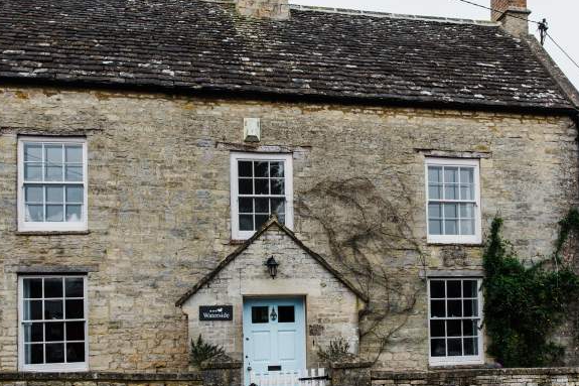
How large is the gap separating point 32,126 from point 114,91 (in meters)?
1.77

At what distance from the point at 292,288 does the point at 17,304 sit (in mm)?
5585

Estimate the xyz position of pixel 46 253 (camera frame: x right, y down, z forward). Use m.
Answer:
(-4.86, 1.23, 14.58)

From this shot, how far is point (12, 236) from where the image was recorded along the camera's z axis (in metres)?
14.5

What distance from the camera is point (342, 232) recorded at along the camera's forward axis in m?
15.6

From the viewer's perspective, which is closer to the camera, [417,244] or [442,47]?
[417,244]

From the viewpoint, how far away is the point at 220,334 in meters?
12.8

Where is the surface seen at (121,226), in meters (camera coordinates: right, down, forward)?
(-3.44, 0.69, 14.82)

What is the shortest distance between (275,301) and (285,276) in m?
0.82

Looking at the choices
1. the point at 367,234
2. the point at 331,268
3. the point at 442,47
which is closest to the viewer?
the point at 331,268

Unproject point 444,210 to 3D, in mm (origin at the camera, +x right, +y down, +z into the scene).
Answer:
(3618, 397, 16243)

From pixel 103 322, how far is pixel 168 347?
4.57 feet

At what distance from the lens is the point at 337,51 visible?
1765 cm

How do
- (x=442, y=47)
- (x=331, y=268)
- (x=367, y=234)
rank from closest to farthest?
(x=331, y=268) → (x=367, y=234) → (x=442, y=47)

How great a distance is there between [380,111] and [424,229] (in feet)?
9.45

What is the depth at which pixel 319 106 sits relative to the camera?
15.9m

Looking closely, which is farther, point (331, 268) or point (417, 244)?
point (417, 244)

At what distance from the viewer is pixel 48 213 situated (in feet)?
48.8

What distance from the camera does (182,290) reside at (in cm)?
1472

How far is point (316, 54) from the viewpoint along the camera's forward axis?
17.3 metres

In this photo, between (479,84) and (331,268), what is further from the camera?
(479,84)

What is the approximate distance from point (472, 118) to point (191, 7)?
7.73m

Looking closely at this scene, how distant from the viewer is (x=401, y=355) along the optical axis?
602 inches
